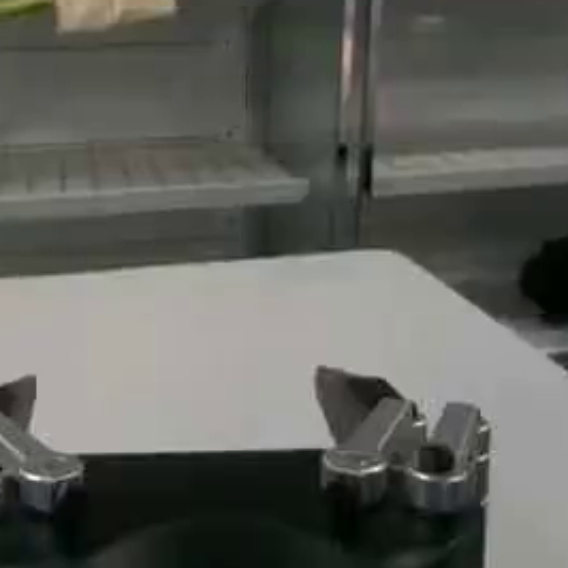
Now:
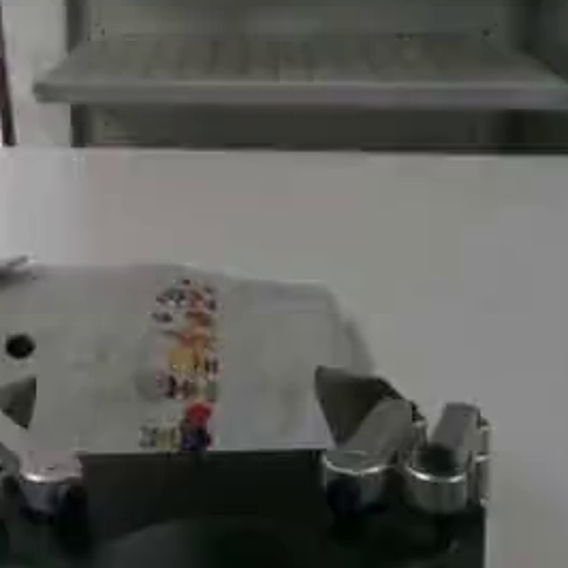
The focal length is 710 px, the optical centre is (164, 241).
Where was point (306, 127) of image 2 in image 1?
[75, 233]
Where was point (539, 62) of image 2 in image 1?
[272, 159]
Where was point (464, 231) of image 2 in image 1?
[144, 351]
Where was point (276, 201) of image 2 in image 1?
out of view
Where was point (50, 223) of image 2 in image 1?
out of view
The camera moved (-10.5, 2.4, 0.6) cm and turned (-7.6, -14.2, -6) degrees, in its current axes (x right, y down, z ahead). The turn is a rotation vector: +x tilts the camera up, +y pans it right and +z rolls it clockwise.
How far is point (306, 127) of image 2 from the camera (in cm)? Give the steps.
Match in image 1: (75, 233)
Lens distortion: small
Without the rotation = (75, 233) rotated by (7.6, 14.2, 6) degrees = (258, 138)
Parallax in x = 258 - 306 = -48 px
Pixels from centre = 258 - 164 = 94 px
Depth = (focal length * move right - pixels from centre * move ahead) / parallax = (710 * (-10.5) - 94 * 0.6) / (-48) = (-7455 - 56.4) / (-48) = -7511.4 / (-48) = 156.5 cm
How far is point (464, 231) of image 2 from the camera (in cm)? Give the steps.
Match in image 1: (144, 351)
Lens distortion: small
Without the rotation = (144, 351) rotated by (7.6, 14.2, 6) degrees = (315, 264)
Parallax in x = 315 - 464 = -149 px
Pixels from centre = 315 - 164 = 151 px
Depth = (focal length * move right - pixels from centre * move ahead) / parallax = (710 * (-10.5) - 151 * 0.6) / (-149) = (-7455 - 90.6) / (-149) = -7545.6 / (-149) = 50.6 cm
